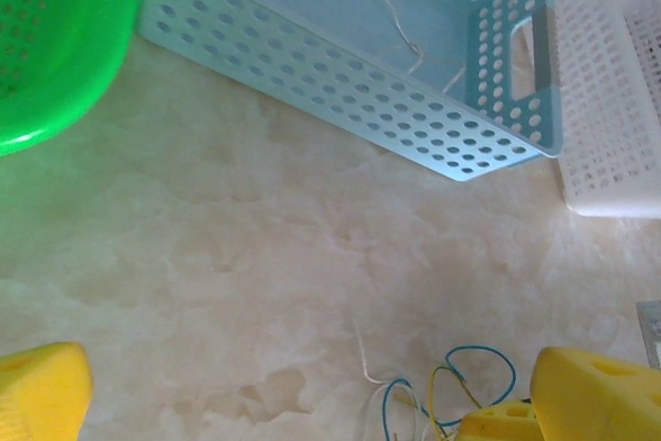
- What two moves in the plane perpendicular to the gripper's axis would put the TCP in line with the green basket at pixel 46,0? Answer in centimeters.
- 15.0 cm to the left, 6.8 cm up
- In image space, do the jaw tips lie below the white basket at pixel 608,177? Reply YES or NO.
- YES
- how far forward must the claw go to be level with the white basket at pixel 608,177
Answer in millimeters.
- 281 mm
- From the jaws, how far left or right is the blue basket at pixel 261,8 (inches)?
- 1.0 in to the left
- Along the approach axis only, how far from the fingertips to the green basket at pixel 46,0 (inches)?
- 8.0 in
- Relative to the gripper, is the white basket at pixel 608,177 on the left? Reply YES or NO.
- NO
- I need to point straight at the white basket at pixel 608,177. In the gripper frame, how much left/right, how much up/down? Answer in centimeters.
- 25.5 cm to the right, 7.0 cm down
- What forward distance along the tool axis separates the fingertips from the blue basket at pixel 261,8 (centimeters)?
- 17.6 cm
